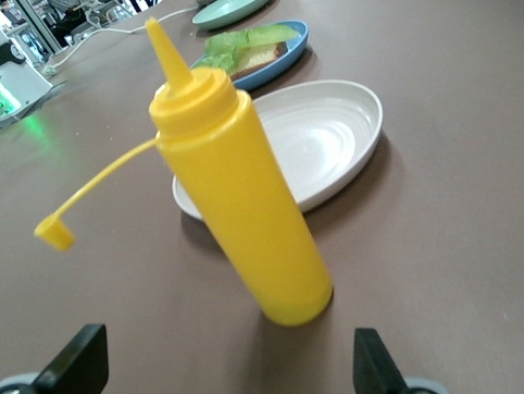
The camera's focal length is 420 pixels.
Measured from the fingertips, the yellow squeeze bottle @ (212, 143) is 7.7 centimetres away.
